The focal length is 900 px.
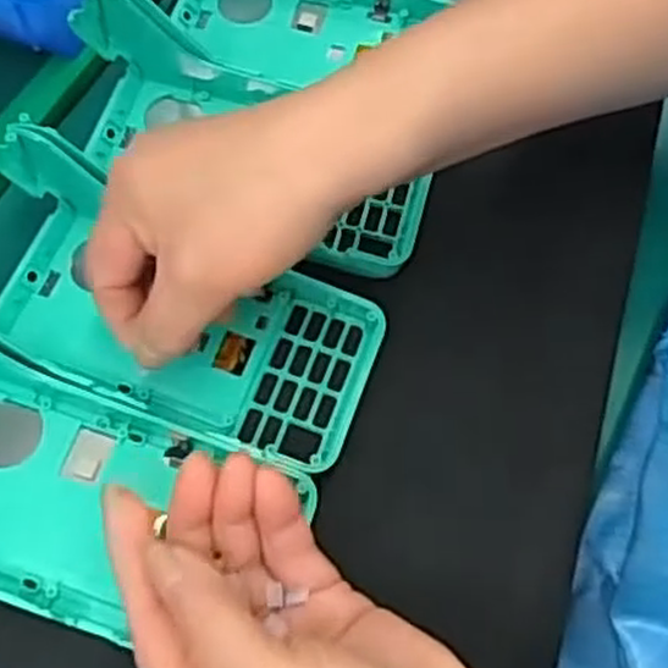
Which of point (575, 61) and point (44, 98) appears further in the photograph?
point (44, 98)

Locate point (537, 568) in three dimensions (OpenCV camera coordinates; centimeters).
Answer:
(7.9, 9.0, 36.4)

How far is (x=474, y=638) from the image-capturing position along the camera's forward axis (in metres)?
0.35

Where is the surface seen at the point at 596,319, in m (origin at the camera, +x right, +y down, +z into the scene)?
(0.111, -0.007, 0.384)

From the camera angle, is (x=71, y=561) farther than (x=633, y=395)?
No

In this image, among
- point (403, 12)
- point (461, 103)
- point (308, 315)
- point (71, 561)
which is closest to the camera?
point (461, 103)

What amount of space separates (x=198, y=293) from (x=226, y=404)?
0.08 m

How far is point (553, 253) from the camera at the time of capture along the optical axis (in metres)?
0.38

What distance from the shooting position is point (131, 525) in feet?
0.98

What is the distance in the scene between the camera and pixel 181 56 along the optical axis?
1.310 ft

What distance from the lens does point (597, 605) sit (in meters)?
0.39

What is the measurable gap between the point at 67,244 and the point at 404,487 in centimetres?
17.6

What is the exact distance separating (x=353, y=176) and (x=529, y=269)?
127 mm

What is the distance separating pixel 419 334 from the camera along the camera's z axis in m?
0.39

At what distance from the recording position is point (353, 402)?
357 mm

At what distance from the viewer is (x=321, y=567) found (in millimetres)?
300

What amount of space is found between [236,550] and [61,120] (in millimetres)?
226

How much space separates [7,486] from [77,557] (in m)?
0.04

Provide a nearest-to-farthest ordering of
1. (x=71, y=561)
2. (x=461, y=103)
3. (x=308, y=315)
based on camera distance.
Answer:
(x=461, y=103)
(x=71, y=561)
(x=308, y=315)

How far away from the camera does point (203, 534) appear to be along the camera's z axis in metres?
0.30

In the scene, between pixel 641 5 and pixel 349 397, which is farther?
pixel 349 397

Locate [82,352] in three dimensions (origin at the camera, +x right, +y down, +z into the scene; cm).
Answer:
(-10.2, 0.7, 36.5)

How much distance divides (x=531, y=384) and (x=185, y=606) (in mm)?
180
